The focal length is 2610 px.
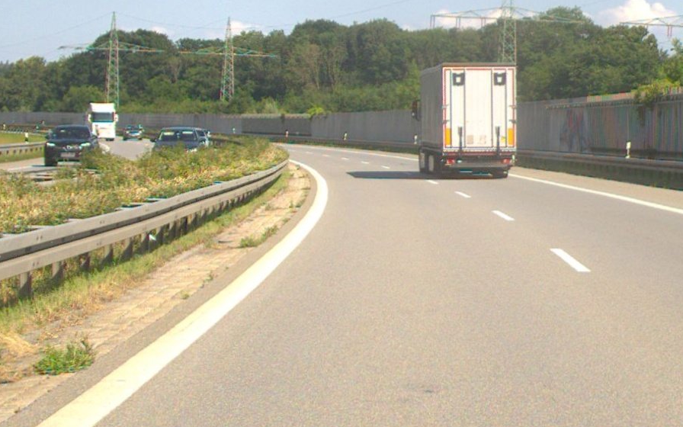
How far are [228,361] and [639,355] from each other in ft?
9.24

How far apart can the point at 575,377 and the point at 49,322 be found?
538 cm

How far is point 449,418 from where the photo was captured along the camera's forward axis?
45.9ft

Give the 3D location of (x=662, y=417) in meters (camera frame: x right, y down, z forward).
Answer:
(1.71, 1.09, 13.93)

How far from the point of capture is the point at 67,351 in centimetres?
1890

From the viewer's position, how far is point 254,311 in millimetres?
22275

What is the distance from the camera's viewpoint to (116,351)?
1768cm

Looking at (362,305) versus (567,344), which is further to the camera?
(362,305)

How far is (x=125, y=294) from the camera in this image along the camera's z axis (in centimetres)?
2406

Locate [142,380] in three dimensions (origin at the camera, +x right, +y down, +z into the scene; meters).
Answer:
(-1.23, 1.03, 16.25)

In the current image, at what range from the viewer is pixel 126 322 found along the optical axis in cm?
2152

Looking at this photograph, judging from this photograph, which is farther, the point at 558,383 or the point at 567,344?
the point at 567,344

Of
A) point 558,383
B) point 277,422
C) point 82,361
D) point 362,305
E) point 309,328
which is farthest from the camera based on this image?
point 362,305

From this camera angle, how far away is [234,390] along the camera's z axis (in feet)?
51.1

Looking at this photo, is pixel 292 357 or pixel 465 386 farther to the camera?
pixel 292 357

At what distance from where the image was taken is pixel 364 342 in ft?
62.2

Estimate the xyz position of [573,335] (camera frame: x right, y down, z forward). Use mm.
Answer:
(1744, 907, 19574)

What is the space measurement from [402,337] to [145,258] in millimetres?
9425

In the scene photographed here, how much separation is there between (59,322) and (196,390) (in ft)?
16.7

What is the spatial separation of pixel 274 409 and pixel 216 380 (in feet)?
5.94

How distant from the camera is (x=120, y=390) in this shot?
15695 millimetres

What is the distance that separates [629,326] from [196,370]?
4.72 meters

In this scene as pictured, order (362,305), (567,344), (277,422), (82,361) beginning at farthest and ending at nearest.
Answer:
(362,305) → (567,344) → (82,361) → (277,422)
